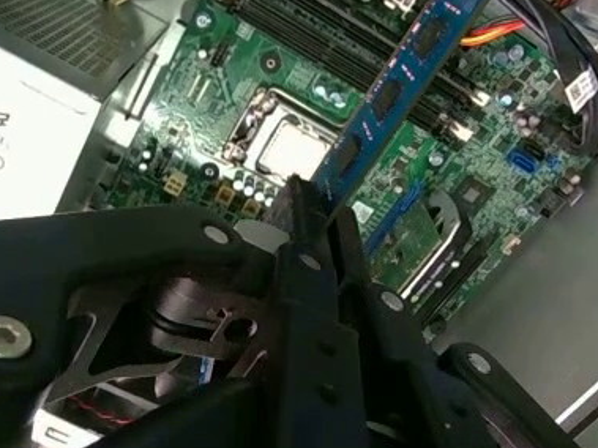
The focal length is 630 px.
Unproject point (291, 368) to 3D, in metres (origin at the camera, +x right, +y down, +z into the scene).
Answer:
(-0.001, 0.020, 0.084)

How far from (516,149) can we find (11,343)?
0.353 meters

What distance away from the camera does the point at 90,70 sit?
0.238 m

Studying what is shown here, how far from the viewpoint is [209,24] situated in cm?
34.5

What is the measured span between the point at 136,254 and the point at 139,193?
0.304 meters

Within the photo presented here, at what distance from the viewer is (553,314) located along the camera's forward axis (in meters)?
0.354

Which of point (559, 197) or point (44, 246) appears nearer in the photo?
point (44, 246)

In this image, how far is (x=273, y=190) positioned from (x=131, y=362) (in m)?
0.287

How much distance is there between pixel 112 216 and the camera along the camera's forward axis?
0.102 meters

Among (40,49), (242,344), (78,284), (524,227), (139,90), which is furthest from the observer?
(524,227)

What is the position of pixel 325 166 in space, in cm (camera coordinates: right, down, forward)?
(0.7, -1.5, 16.8)

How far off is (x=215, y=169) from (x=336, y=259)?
248 millimetres

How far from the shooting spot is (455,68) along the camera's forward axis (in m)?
0.350

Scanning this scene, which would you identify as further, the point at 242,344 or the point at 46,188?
the point at 46,188

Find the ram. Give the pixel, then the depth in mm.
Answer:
(428, 33), 157 mm

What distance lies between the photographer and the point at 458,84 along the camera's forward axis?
0.349 m

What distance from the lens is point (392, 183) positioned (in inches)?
15.34

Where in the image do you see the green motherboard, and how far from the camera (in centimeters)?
[286, 81], 36.1 centimeters

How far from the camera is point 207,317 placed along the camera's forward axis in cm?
11.2
